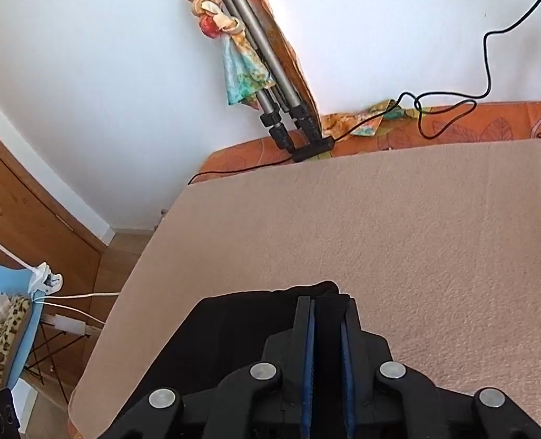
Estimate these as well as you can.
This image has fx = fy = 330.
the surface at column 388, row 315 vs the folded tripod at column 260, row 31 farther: the folded tripod at column 260, row 31
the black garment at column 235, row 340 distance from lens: 25.1 centimetres
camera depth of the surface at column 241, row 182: 53.8 centimetres
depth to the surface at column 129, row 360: 42.0 centimetres
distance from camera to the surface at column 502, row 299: 20.3 centimetres
